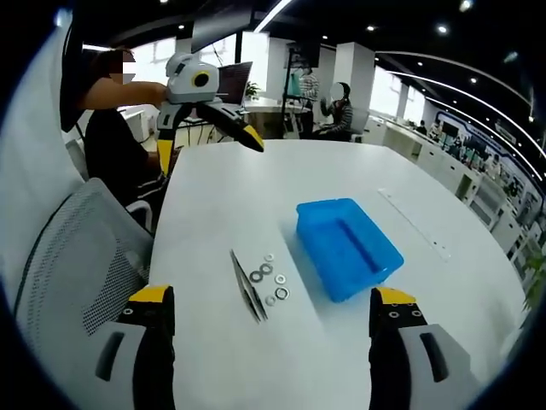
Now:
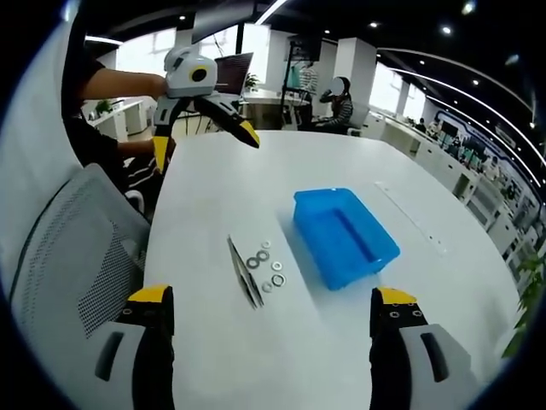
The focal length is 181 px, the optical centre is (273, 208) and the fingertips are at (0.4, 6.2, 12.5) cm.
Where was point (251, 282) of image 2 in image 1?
[254, 296]
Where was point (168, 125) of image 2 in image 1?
[171, 130]
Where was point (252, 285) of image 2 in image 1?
[255, 299]
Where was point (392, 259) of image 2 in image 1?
[395, 268]
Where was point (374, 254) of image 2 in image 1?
[378, 264]
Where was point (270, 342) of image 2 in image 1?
[273, 355]
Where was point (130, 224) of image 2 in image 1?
[134, 237]
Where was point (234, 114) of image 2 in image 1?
[237, 119]
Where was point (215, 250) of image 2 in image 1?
[218, 264]
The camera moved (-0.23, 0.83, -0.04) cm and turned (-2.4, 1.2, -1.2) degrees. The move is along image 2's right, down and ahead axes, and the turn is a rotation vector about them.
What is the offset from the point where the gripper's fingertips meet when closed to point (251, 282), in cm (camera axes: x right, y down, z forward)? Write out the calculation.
Match in image 1: (254, 296)
Lens distortion: small
Without the rotation = (254, 296) rotated by (2.4, -1.2, 1.2) degrees = (249, 287)
Parallax in y = 287 − 282 = 5 px, too small to triangulate
Depth ≈ 22.4 cm
Right of the camera ≈ -3.0 cm
Down from the camera ≈ 9.8 cm
Offset = (right, down, depth) − fingertips = (-3.0, 9.8, 22.4) − (0.4, 6.2, 12.5) = (-3.4, 3.6, 9.9) cm
Between the fingers? no
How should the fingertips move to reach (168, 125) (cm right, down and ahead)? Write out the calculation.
Match in image 1: (171, 130)
Lens distortion: too large to triangulate
Depth ≈ 18.6 cm
Right of the camera ≈ -13.6 cm
Down from the camera ≈ -10.7 cm
Offset = (right, down, depth) − fingertips = (-13.6, -10.7, 18.6) − (0.4, 6.2, 12.5) = (-14.0, -16.9, 6.1) cm
Between the fingers? no
